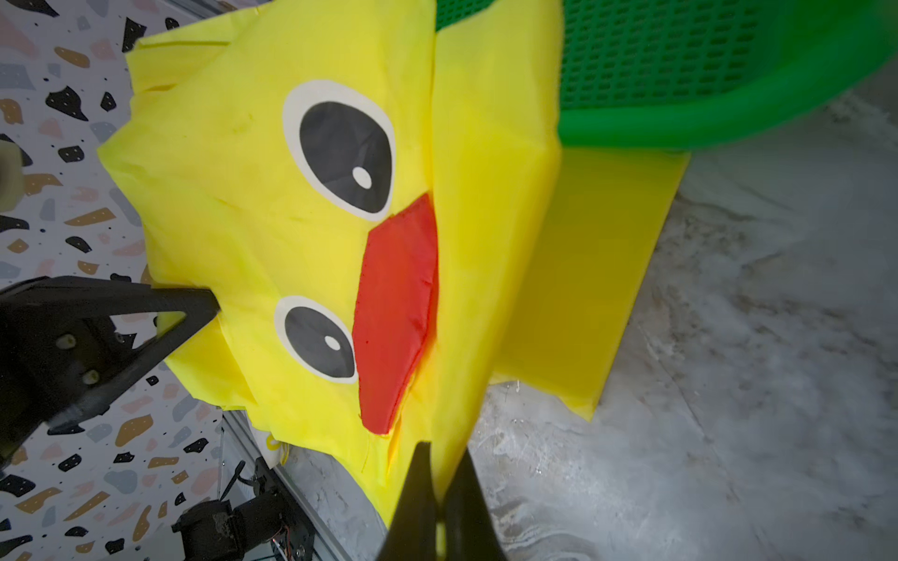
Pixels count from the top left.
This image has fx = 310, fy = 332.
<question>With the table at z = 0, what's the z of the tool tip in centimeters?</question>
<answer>17.6 centimetres</answer>
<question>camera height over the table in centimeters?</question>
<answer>25.1 centimetres</answer>
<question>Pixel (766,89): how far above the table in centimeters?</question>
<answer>9.6 centimetres</answer>
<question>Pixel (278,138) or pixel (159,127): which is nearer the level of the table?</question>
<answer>pixel (278,138)</answer>
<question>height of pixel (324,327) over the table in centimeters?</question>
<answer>15.9 centimetres</answer>
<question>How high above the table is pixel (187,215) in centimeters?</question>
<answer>20.8 centimetres</answer>
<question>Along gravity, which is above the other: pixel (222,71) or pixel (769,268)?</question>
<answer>pixel (222,71)</answer>
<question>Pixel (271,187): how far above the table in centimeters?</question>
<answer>18.9 centimetres</answer>
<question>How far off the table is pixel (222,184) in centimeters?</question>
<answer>20.1 centimetres</answer>
